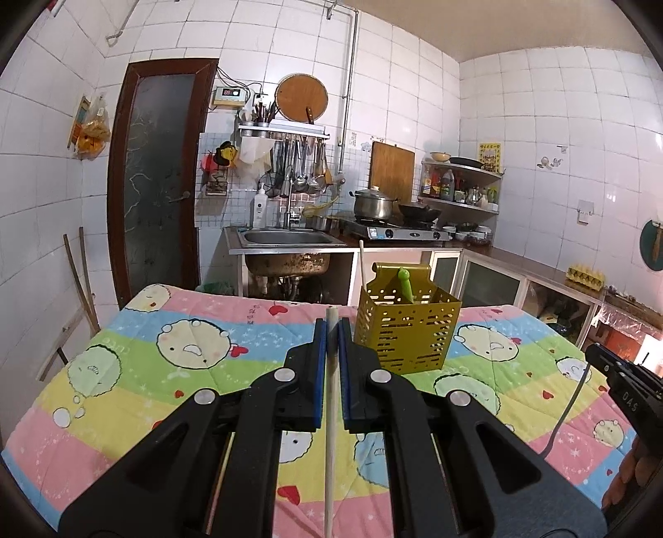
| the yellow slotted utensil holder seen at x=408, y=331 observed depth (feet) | 1.2 |
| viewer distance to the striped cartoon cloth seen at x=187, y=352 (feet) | 1.2 |
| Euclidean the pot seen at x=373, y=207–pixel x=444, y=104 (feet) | 5.1 |
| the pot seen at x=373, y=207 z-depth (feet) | 4.9 |
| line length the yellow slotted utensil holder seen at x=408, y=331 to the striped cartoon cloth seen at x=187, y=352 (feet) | 1.2 |
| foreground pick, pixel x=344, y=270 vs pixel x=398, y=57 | pixel x=344, y=270 |
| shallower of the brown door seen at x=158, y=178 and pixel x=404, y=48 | brown door seen at x=158, y=178 |
